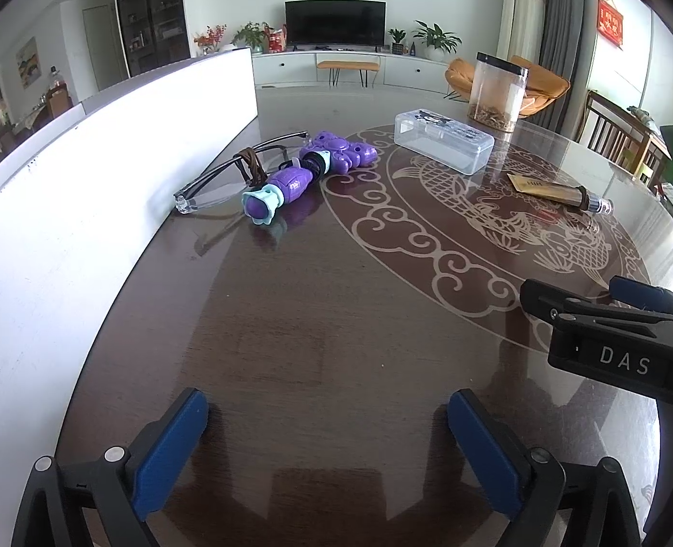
> what depth is the point at x=105, y=167 at
Give it in centimetres.
About 12 centimeters.
> Determine whether the point at x=72, y=292 is located at a distance greater than 20 centimeters from the camera. Answer yes or no.
No.
> How much more depth does the point at x=529, y=145 have than the point at x=345, y=216, in centimetres?
About 16 centimeters.
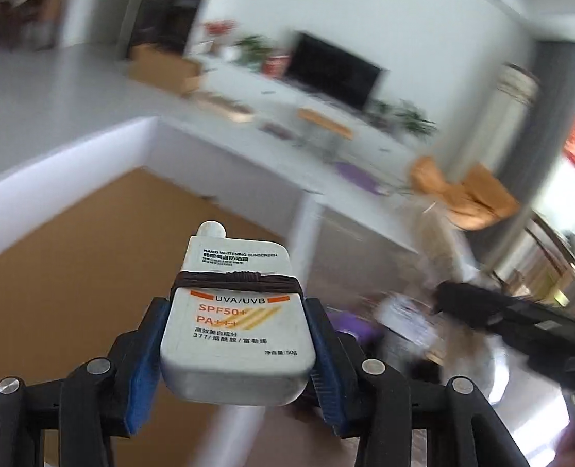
> what depth is the point at x=140, y=438 at
Give it in centimetres.
About 21 centimeters.
> Determine whether the point at x=12, y=416 is located at a distance greater than 2 centimeters from the camera. Answer yes or no.
Yes.
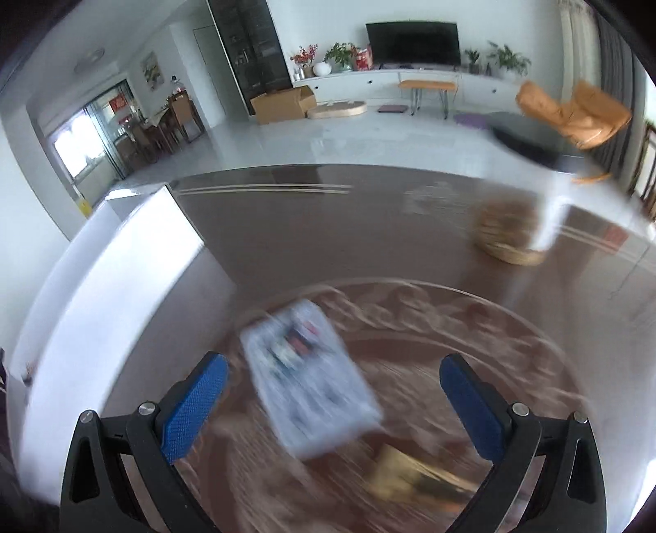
> what depth is the point at x=515, y=263 at
Give it in centimetres.
About 18 centimeters.
> Determine whether the point at x=458, y=299 is located at a distance greater than 7.7 centimeters from the camera. Answer yes or no.
Yes.
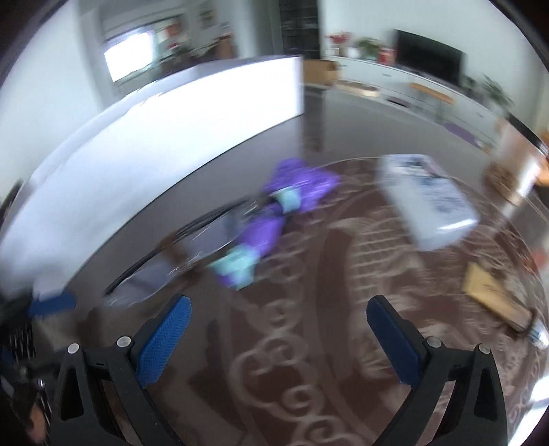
> what depth is the point at x=375, y=91 at
Give it in centimetres.
About 181 centimeters.
> Determine whether the point at x=323, y=176 is located at a distance greater than 12 centimeters from the camera. Answer yes or no.
Yes.
